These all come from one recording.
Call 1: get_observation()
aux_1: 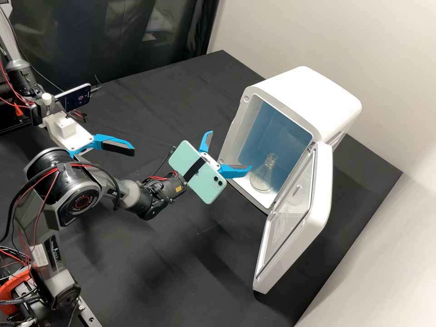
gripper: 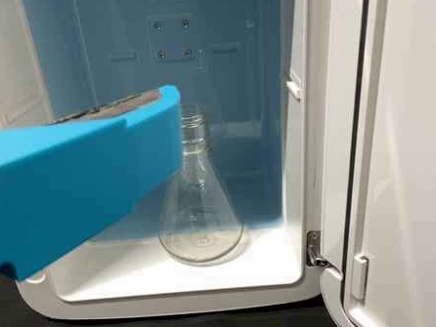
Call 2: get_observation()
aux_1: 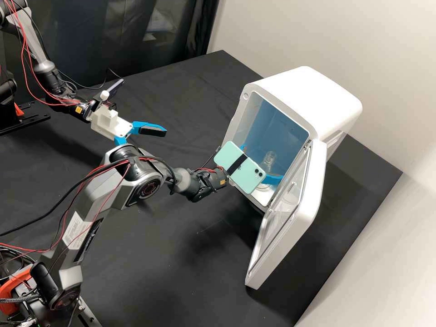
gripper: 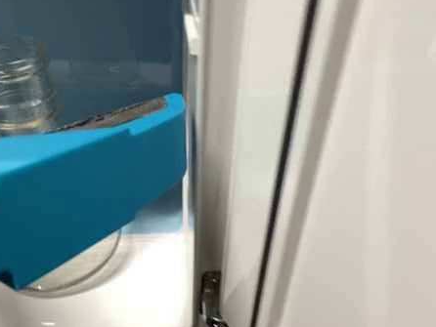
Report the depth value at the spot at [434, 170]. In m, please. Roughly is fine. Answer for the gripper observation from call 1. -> The spot at [434, 170] sits about 0.21 m away.
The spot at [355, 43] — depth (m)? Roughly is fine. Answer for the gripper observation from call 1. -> Somewhere near 0.24 m.
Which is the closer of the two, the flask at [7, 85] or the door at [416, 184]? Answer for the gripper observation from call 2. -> That would be the door.
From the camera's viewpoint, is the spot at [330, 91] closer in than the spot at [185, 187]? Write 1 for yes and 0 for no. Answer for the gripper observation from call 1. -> 1
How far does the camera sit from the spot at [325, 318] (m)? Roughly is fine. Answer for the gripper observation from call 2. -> About 0.14 m.
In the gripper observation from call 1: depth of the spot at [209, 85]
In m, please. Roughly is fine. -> I'd estimate 0.44 m.
